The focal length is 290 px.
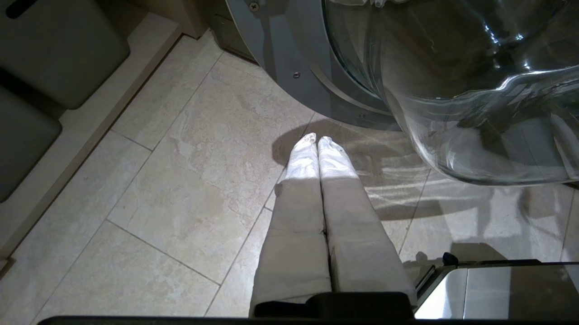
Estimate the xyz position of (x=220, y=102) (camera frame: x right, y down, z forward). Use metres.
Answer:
(-0.208, -0.193, 0.883)

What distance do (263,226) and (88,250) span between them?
0.465 metres

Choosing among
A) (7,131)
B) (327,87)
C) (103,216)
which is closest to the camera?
(327,87)

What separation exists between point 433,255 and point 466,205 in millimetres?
160

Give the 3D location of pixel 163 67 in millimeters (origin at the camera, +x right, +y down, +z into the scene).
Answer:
(-406, -315, 931)

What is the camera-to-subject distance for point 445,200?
0.749m

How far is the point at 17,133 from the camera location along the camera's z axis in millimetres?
699

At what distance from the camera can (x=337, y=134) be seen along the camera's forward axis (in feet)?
2.720

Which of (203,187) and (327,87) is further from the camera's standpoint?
(203,187)

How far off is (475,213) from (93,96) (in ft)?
3.605

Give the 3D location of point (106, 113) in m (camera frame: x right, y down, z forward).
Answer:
(-0.527, -0.151, 0.831)

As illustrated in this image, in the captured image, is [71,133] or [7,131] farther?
[71,133]

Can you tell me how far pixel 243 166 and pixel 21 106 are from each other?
541 millimetres

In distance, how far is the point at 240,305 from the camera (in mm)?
700

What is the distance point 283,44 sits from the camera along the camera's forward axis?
26.5cm

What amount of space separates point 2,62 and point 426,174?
101.6cm

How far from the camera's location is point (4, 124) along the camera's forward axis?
2.178 feet

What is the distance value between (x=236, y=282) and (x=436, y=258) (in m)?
0.491

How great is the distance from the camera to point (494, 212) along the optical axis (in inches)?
28.85

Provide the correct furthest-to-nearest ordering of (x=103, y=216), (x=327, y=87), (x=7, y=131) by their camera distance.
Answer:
(x=103, y=216)
(x=7, y=131)
(x=327, y=87)

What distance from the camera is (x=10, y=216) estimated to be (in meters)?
0.750

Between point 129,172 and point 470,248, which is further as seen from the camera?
point 129,172

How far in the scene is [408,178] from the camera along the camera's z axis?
77.3 cm
